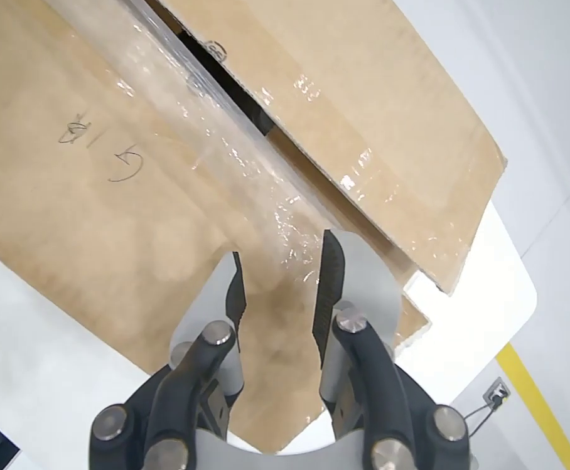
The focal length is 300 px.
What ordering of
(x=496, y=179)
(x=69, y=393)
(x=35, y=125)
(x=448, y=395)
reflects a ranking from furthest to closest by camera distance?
(x=448, y=395), (x=69, y=393), (x=496, y=179), (x=35, y=125)

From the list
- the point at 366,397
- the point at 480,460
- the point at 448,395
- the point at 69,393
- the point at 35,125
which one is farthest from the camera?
the point at 480,460

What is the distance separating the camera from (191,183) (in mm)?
142

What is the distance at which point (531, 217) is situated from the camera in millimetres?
1131

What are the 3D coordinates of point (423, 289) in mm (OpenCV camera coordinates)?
(171, 72, 371)

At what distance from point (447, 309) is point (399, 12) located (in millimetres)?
343

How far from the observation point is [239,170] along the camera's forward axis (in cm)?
14.4

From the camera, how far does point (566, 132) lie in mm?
1229

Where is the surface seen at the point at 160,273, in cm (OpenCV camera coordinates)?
(-5.9, 2.0, 14.4)

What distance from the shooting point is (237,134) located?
142 mm

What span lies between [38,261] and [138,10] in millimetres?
119

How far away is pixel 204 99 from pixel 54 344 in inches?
10.89

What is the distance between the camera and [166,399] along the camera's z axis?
6.6cm

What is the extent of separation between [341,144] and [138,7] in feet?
0.355

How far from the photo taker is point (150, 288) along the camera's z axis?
144 millimetres

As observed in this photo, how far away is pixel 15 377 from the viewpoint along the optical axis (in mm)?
269

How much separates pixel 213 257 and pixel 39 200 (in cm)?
7.8

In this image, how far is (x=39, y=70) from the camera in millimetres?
127

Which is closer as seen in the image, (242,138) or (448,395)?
(242,138)

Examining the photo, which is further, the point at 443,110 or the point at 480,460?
the point at 480,460

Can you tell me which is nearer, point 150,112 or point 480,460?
point 150,112

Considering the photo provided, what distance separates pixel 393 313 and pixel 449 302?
34.7 centimetres

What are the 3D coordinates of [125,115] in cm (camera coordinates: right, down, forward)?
(-7.1, -5.2, 13.4)
